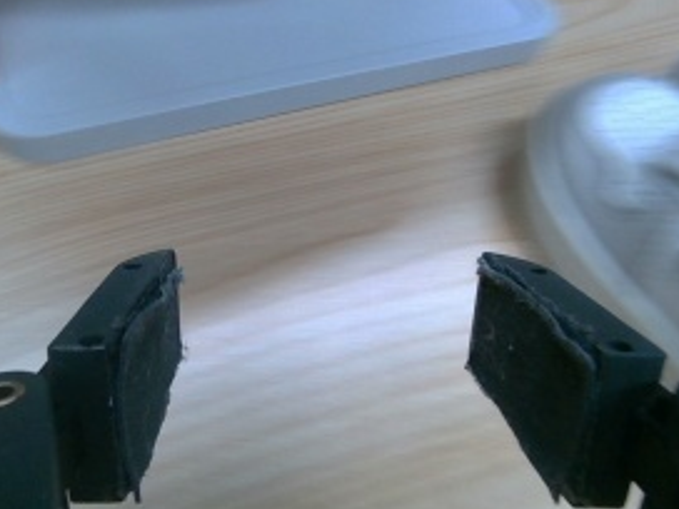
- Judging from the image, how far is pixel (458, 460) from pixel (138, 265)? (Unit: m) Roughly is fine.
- About 0.10 m.
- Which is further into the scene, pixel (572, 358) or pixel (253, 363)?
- Pixel (253, 363).
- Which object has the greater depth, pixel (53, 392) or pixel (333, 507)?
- Pixel (333, 507).
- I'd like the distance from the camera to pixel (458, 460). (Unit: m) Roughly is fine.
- About 0.15 m.
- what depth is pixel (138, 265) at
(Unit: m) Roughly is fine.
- About 0.09 m.
